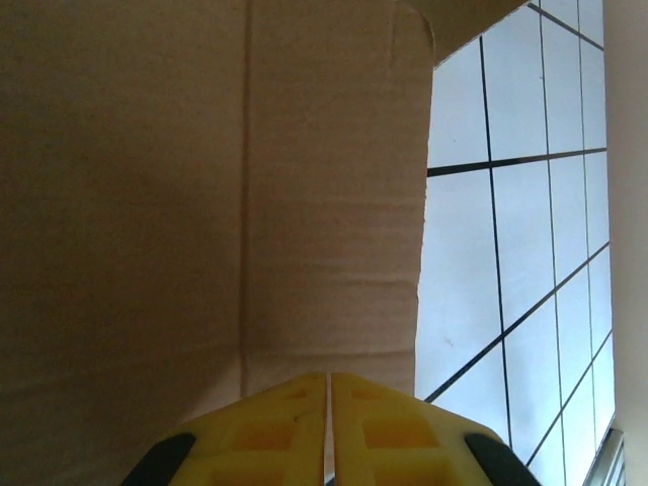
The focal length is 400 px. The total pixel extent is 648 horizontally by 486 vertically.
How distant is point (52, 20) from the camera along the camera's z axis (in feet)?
0.25

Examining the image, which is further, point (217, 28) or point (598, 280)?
point (598, 280)

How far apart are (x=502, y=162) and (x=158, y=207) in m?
0.20

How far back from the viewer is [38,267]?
7.7 cm

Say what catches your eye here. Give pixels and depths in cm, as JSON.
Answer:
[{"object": "box", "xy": [203, 203], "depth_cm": 9.8}]

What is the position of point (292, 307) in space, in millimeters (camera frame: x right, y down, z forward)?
(-8, 17, 108)

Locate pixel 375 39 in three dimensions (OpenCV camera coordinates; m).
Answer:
(0.014, -0.055, 0.107)

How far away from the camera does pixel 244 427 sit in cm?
7.0

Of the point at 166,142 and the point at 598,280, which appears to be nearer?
the point at 166,142

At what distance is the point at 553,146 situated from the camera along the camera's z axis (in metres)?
0.30

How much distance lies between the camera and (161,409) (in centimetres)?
9.3

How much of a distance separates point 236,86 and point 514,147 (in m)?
0.20

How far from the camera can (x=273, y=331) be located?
0.352 feet

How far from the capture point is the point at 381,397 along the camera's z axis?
0.252 feet

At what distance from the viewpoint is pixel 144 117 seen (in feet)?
0.29

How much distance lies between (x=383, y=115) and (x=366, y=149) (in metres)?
0.01

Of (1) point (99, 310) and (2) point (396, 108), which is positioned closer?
(1) point (99, 310)
